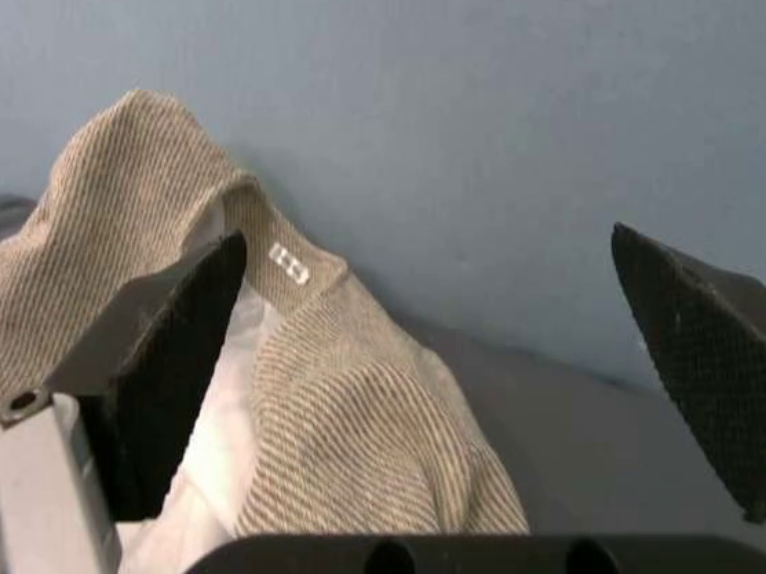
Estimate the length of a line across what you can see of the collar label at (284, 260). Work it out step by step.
Real size: about 5.4 cm
Opposite edges: (271, 248), (308, 281)
Size in the image = sqrt((308 - 271)^2 + (281 - 248)^2) = 50 px
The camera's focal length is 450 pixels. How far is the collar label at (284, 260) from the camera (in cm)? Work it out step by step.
Depth = focal length * real size / size in the image = 450 * 5.4 / 50 = 48.6 cm
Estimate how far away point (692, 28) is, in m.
0.33
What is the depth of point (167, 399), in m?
0.09
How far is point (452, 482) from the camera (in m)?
0.26
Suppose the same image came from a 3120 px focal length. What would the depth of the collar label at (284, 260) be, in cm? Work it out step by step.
Depth = focal length * real size / size in the image = 3120 * 5.4 / 50 = 337.0 cm
